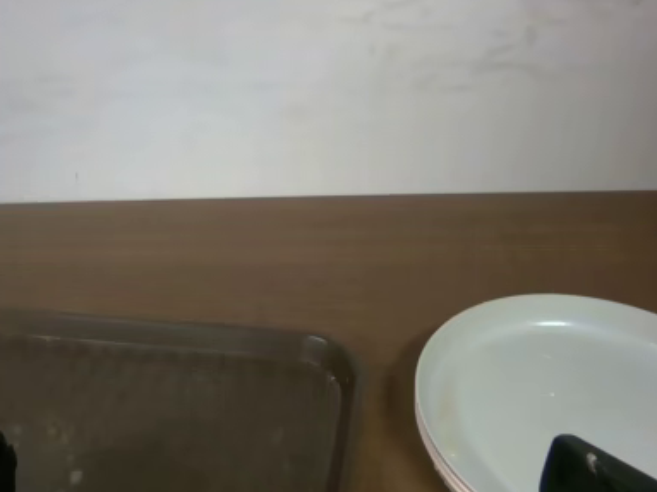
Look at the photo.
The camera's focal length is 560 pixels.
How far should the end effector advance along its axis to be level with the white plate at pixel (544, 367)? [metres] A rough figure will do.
approximately 0.21 metres

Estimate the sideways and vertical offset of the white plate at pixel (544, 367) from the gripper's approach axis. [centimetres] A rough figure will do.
right: 16 centimetres, down: 13 centimetres

